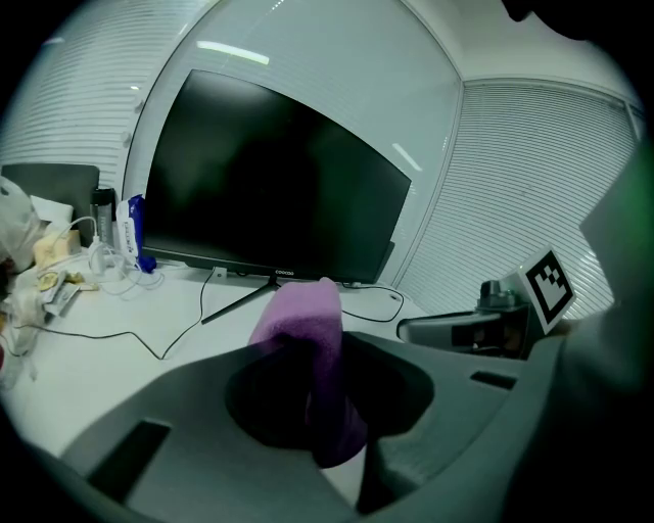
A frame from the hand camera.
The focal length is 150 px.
The range from the camera to pixel (x=428, y=218) is 0.821 metres.
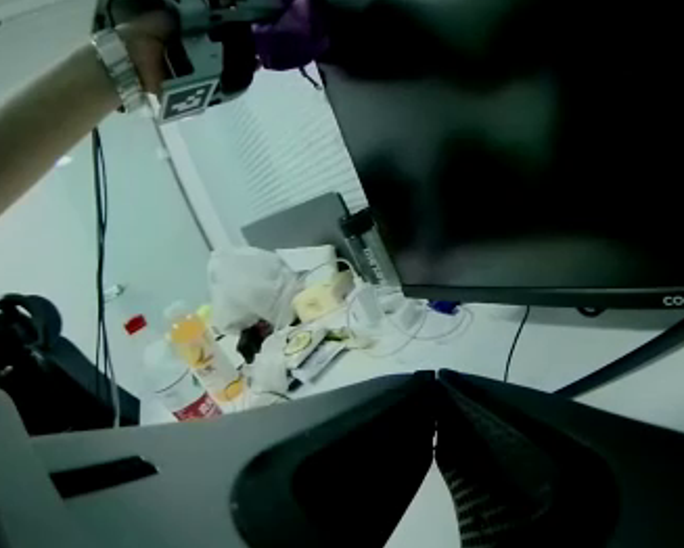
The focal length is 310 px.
The range from the camera to pixel (x=511, y=13) is 0.136 metres.
